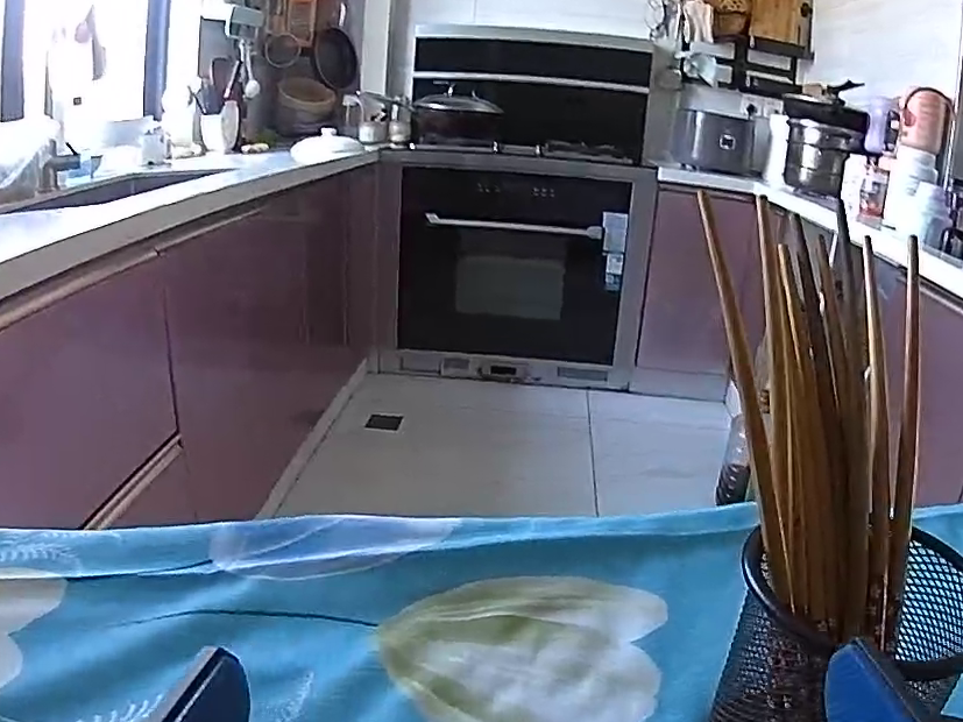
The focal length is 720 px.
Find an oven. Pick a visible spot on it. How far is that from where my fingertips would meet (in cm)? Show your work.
Where the fingertips would meet: at (534, 632), depth ~ 13.1 cm
Oven: at (519, 252), depth ~ 232.8 cm
Ahead = object depth - fingertip depth = 232.8 - 13.1 = 219.7 cm
Right of the fingertips ~ -5.4 cm
Down from the fingertips ~ -67.6 cm
Straight-line distance = sqrt(ahead**2 + right**2 + down**2) = sqrt(219.7**2 + (-5.4)**2 + (-67.6)**2) = 229.9 cm
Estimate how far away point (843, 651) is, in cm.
10.8
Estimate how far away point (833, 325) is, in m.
0.25
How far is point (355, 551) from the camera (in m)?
0.35
